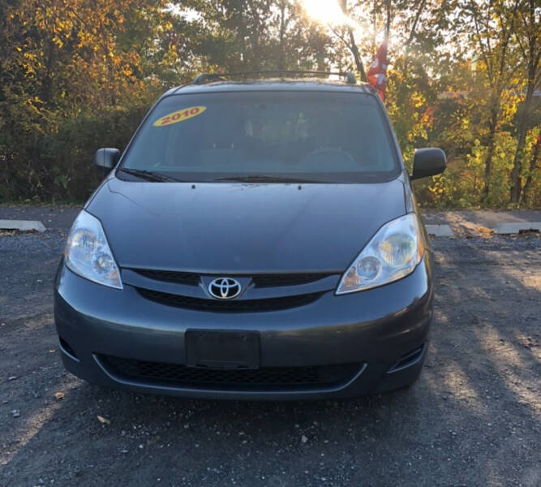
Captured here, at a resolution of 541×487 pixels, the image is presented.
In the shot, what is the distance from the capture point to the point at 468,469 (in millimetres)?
2229

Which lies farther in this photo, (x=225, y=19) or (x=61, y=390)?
(x=225, y=19)

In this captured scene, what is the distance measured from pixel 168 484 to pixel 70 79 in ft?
30.6

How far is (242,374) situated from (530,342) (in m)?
2.27

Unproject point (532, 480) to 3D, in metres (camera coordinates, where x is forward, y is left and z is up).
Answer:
(2.15, -1.04, -0.94)

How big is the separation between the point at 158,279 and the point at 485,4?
944 cm

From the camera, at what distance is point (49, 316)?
405 centimetres

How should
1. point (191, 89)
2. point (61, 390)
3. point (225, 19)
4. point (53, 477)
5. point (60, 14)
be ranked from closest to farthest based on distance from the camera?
1. point (53, 477)
2. point (61, 390)
3. point (191, 89)
4. point (60, 14)
5. point (225, 19)

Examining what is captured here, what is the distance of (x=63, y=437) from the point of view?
8.05 feet

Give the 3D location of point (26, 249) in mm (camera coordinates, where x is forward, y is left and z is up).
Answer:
(6250, 2818, -70)

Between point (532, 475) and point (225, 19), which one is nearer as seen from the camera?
point (532, 475)

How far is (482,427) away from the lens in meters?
2.55

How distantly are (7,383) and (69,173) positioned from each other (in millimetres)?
6802

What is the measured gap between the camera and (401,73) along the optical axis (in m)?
10.1

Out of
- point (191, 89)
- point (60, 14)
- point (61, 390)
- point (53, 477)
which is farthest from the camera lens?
point (60, 14)

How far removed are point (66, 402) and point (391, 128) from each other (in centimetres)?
253

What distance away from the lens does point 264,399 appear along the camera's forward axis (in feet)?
7.45

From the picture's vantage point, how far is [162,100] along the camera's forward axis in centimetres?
400

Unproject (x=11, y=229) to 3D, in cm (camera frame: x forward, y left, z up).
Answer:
(727, 347, 19)

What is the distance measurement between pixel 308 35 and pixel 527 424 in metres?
19.2

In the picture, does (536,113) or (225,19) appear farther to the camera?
(225,19)

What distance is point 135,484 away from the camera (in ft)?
7.00

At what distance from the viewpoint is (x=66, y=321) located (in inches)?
95.1
